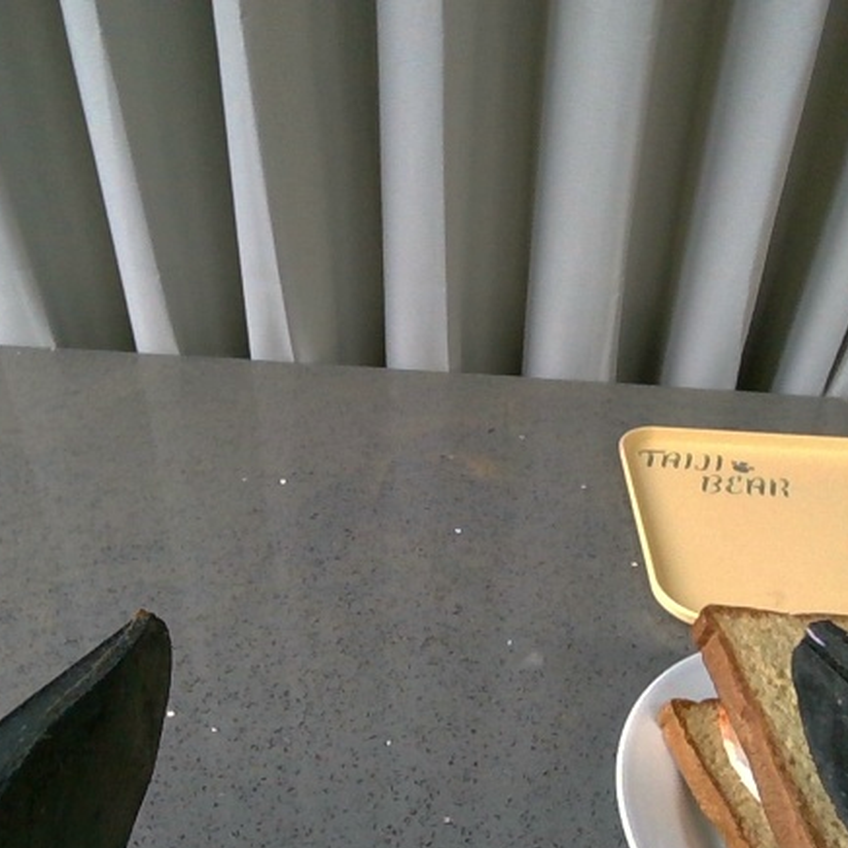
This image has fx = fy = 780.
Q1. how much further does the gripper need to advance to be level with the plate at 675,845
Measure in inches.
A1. Still 4.5 in.

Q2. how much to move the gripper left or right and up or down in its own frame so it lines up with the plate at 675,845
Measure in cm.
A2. Move the gripper 9.8 cm right and 21.1 cm down.

